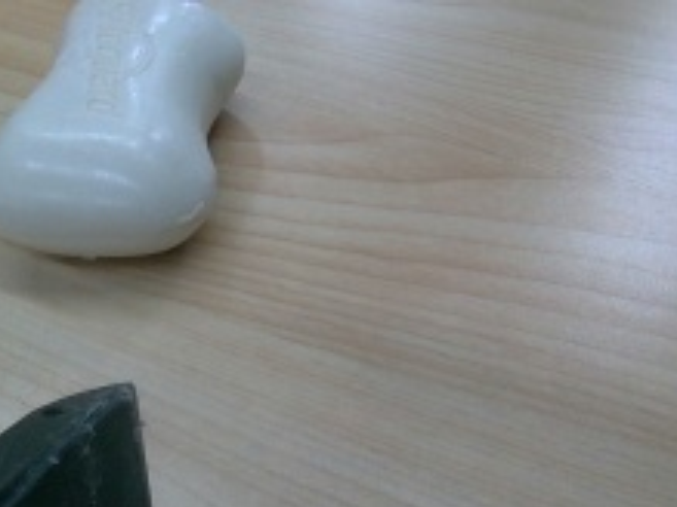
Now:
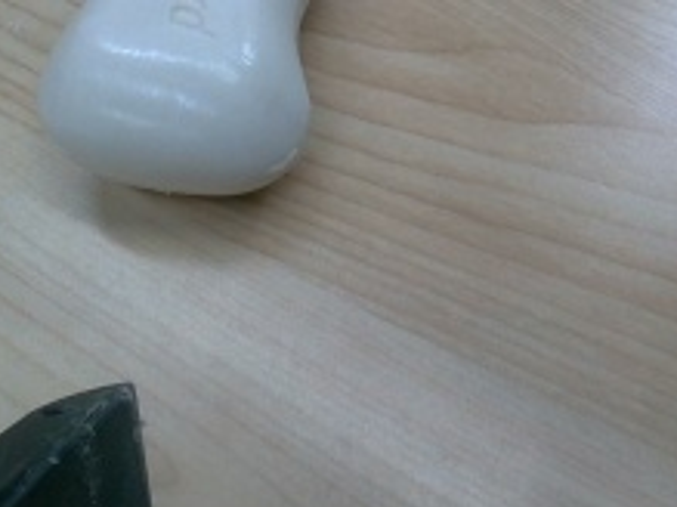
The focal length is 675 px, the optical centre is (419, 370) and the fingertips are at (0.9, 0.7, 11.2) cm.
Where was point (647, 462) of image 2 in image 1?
[562, 434]
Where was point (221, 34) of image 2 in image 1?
[130, 116]
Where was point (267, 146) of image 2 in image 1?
[176, 202]
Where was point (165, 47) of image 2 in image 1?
[81, 129]
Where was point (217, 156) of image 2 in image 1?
[130, 209]
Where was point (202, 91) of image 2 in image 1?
[115, 161]
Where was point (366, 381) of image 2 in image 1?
[282, 394]
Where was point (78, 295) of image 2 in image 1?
[9, 352]
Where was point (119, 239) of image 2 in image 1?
[49, 304]
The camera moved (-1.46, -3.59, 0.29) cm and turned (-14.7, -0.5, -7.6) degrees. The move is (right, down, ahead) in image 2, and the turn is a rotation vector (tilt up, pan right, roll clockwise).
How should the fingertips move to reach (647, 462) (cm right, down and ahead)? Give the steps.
In image 1: (562, 434)
Lens distortion: small
Without the rotation = (562, 434) rotated by (14.7, 0.5, 7.6) degrees = (571, 279)
Shift in y = 279 - 462 = -183 px
Pixels from centre = 279 - 370 = -91 px
Depth = (focal length * move down - pixels from centre * move ahead) / shift = (675 * (-3.59) - (-91) * 0.29) / (-183) = (-2423.25 - (-26.39)) / (-183) = -2396.86 / (-183) = 13.1 cm
Right of the camera = (x - centre x) * depth / focal length = (647 - 419) * 13.1 / 675 = 4.4 cm
Down from the camera = (y - centre y) * depth / focal length = (462 - 370) * 13.1 / 675 = 1.8 cm
From the fingertips = (right, down, depth) - fingertips = (4.4, 1.8, 13.1) - (0.9, 0.7, 11.2) = (3.5, 1.1, 1.9) cm
Between the fingers? maybe
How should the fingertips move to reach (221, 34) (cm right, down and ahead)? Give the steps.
In image 1: (130, 116)
Lens distortion: small
Without the rotation = (130, 116) rotated by (14.7, 0.5, 7.6) degrees = (147, -151)
Shift in y = -151 - 34 = -185 px
Pixels from centre = -151 - 370 = -521 px
Depth = (focal length * move down - pixels from centre * move ahead) / shift = (675 * (-3.59) - (-521) * 0.29) / (-185) = (-2423.25 - (-151.09)) / (-185) = -2272.16 / (-185) = 12.3 cm
Right of the camera = (x - centre x) * depth / focal length = (221 - 419) * 12.3 / 675 = -3.6 cm
Down from the camera = (y - centre y) * depth / focal length = (34 - 370) * 12.3 / 675 = -6.1 cm
From the fingertips = (right, down, depth) - fingertips = (-3.6, -6.1, 12.3) - (0.9, 0.7, 11.2) = (-4.5, -6.8, 1.1) cm
Between the fingers? no
